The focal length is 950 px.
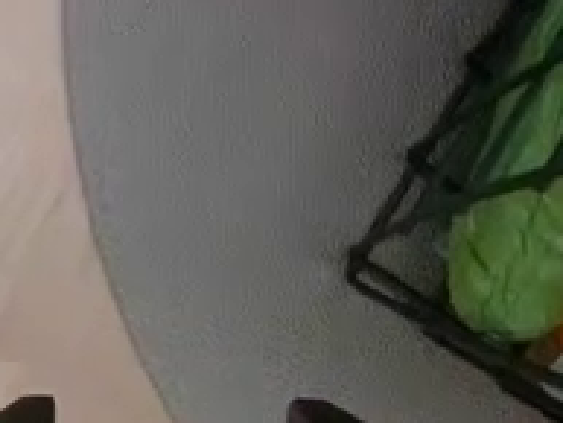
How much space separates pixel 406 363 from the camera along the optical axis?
250mm

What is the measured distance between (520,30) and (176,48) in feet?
0.281

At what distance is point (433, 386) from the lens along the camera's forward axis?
252 millimetres

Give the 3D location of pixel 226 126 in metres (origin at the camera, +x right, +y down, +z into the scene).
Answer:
(-0.014, -0.020, 0.235)

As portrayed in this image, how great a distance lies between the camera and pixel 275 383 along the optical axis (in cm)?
23.7

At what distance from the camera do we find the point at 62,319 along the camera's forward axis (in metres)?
0.218

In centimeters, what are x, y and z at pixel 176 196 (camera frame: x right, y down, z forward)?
(-2.6, -0.3, 22.9)

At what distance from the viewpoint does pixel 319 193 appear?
0.244 m

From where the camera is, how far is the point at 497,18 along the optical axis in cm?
26.4

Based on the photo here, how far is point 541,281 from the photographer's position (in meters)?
0.215

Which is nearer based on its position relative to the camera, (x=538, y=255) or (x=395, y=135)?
(x=538, y=255)

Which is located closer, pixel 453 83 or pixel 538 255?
pixel 538 255

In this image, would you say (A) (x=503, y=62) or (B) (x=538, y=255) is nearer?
(B) (x=538, y=255)

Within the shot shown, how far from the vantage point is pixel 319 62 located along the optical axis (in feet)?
0.804

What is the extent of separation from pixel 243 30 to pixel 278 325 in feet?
0.239

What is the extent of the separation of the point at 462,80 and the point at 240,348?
0.296ft

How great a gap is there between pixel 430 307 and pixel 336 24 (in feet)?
0.244

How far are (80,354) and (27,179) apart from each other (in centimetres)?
4.3

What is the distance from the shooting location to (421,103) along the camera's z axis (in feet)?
0.837

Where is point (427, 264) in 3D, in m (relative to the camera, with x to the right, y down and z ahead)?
(0.035, 0.014, 0.252)
